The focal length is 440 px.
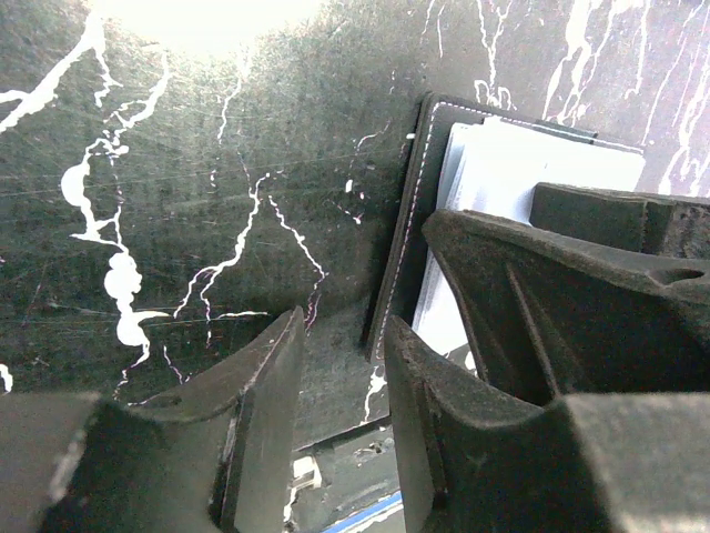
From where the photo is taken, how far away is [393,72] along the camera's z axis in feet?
0.42

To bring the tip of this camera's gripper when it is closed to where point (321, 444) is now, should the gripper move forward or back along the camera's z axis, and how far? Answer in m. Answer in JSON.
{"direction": "forward", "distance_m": 0.044}

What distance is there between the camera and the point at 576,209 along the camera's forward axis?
16.8cm

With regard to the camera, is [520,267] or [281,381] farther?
[520,267]

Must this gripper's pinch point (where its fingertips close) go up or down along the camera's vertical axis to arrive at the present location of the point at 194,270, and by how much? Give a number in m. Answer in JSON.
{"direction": "up", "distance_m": 0.019}

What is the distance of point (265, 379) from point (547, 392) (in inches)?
3.21

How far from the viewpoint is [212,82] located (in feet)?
0.34

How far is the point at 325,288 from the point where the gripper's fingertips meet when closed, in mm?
14

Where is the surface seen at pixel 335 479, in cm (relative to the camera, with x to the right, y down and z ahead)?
(-0.6, 10.3, 21.4)

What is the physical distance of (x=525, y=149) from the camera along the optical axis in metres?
0.17

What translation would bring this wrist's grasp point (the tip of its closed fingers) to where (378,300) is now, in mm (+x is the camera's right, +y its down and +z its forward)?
(14, -7, 19)

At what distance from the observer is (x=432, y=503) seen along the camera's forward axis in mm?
67

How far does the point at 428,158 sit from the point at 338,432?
4.83 inches

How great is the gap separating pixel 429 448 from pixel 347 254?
91mm

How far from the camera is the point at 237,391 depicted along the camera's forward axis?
3.19 inches

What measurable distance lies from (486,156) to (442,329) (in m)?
0.07

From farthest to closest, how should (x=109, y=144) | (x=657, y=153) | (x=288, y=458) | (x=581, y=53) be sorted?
(x=657, y=153)
(x=581, y=53)
(x=288, y=458)
(x=109, y=144)

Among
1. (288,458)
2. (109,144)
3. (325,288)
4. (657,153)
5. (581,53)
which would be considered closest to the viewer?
(109,144)

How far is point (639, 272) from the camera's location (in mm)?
94

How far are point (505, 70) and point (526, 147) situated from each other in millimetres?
31

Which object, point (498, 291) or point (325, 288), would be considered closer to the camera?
point (498, 291)

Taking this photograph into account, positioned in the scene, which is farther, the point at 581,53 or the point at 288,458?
the point at 581,53

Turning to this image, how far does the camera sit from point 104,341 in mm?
117

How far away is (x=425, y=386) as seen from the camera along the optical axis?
0.08m

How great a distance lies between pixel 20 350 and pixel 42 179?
0.04 meters

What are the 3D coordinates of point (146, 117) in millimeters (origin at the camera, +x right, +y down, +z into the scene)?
(-46, -35, 99)

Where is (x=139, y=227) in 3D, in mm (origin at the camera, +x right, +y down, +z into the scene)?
(-52, -11, 109)
